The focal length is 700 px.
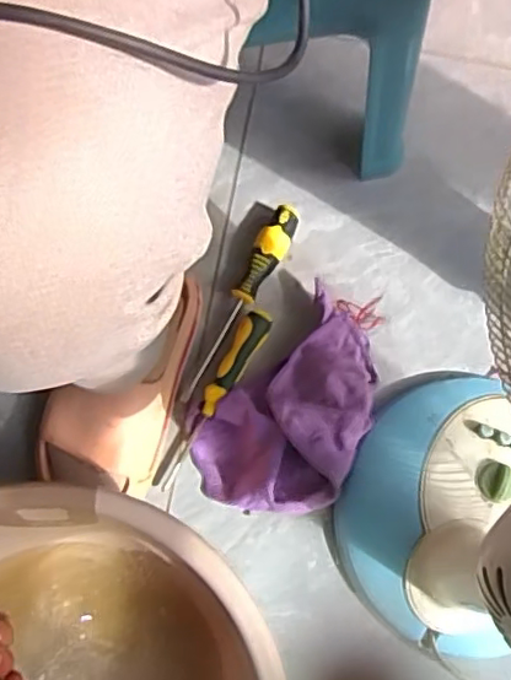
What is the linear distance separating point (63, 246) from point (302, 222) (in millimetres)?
524

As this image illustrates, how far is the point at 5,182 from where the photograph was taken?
0.749 feet

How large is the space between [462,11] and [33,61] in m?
0.700

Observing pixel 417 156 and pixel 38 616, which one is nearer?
pixel 38 616

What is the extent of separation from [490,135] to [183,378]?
0.423 m

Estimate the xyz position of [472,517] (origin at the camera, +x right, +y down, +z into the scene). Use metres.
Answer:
(0.193, 0.160, 0.614)

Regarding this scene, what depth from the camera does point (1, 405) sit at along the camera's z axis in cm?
69.6

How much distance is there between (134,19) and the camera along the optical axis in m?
0.272

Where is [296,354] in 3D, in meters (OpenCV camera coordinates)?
(0.040, 0.016, 0.688)

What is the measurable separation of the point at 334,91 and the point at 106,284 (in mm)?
605

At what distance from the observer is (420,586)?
2.009 ft

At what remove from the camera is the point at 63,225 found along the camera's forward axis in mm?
236

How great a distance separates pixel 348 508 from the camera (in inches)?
25.62

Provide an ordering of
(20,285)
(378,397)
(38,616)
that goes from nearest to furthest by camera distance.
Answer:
(20,285) → (38,616) → (378,397)

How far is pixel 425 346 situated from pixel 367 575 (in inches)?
9.29

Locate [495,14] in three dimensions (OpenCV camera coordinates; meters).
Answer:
(0.264, -0.353, 0.820)

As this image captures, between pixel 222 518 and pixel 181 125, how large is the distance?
0.459 meters

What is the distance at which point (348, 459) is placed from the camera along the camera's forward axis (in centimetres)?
65.2

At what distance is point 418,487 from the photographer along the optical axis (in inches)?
24.97

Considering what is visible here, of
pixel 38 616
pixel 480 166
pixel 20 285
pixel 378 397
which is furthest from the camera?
pixel 480 166

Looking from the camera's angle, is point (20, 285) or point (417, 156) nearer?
point (20, 285)

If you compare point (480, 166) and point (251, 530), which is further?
point (480, 166)

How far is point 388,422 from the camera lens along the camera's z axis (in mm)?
669
